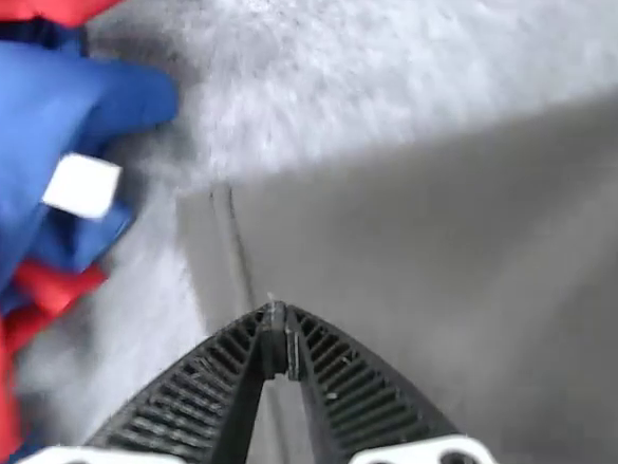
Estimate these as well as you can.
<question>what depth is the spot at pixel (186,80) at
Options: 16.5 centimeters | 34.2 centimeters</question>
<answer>16.5 centimeters</answer>
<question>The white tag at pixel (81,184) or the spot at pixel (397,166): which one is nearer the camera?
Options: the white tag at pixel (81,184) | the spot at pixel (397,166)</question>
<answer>the white tag at pixel (81,184)</answer>
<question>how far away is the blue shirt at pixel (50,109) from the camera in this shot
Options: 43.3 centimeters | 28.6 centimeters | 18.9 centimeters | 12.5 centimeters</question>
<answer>12.5 centimeters</answer>
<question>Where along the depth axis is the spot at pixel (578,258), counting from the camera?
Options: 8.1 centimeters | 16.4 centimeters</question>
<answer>16.4 centimeters</answer>
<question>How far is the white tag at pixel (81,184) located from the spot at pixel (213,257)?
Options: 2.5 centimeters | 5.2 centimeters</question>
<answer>5.2 centimeters</answer>
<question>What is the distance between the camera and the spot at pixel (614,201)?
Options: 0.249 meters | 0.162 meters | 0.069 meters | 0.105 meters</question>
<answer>0.162 meters</answer>
